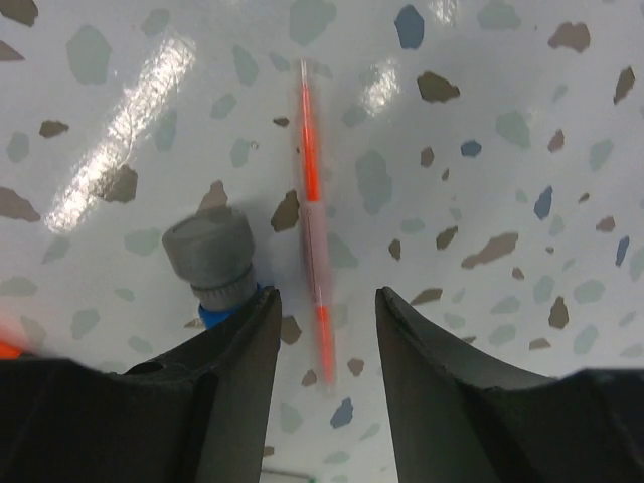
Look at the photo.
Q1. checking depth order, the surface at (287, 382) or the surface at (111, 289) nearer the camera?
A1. The surface at (111, 289)

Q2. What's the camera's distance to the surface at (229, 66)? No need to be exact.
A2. 6 inches

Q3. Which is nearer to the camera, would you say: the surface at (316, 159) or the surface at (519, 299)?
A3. The surface at (316, 159)

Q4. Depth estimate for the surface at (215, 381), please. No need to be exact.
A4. 3 inches

